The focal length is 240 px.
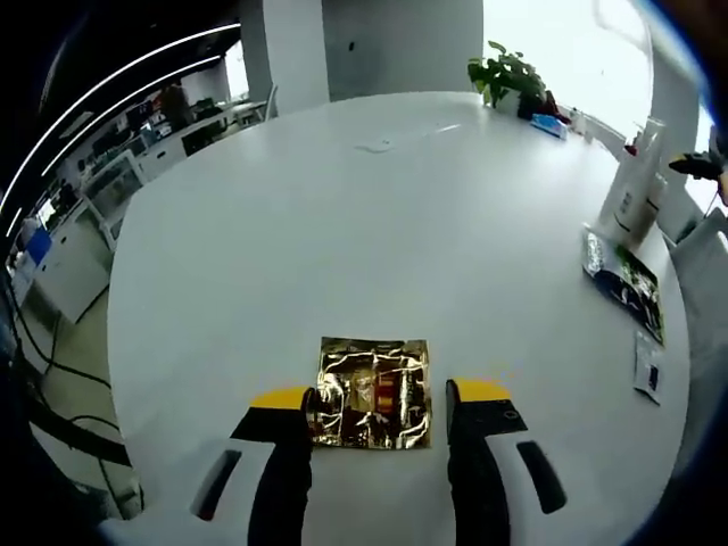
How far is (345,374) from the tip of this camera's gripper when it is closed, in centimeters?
1.2

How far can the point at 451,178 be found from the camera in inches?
10.87

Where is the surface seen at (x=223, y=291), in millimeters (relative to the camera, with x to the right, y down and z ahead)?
(-118, 15, 169)

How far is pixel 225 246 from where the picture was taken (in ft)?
0.681

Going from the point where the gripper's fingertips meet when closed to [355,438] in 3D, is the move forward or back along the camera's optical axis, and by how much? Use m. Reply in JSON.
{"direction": "back", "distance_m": 0.023}

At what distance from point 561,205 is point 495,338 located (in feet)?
0.818

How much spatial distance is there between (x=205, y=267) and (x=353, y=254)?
14.1 cm

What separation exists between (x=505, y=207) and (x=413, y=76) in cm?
278.2

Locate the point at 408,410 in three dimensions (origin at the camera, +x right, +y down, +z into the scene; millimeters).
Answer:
(20, 71, 110)

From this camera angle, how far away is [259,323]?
14.9cm

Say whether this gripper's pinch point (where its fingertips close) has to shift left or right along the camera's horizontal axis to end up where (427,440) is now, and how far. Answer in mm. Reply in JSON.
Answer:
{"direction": "right", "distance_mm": 32}

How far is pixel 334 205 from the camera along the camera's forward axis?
240 mm

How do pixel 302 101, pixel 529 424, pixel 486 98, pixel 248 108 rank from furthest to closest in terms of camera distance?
1. pixel 302 101
2. pixel 248 108
3. pixel 486 98
4. pixel 529 424

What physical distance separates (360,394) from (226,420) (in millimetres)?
83

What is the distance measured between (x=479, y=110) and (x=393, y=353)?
3.130 feet

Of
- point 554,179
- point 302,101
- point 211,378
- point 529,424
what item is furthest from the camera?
point 302,101

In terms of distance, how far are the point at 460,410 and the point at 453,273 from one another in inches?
4.43

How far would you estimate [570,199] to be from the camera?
0.253 metres

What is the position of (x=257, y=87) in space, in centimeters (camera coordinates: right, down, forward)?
(-123.2, -205.2, 184.6)

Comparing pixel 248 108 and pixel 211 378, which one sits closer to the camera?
pixel 211 378

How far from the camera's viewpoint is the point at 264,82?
1751 mm

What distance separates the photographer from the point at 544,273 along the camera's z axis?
0.545 ft

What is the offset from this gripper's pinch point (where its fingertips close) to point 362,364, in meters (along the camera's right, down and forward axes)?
(-0.002, 0.001, 0.005)

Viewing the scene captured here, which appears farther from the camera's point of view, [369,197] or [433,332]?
[369,197]

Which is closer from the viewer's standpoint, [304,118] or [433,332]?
[433,332]

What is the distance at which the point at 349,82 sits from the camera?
241.5 cm

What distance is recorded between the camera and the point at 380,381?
0.402 ft
